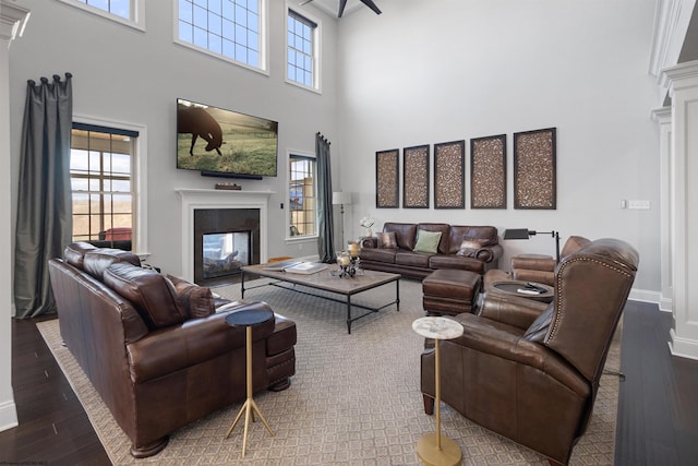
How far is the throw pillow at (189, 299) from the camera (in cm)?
199.2
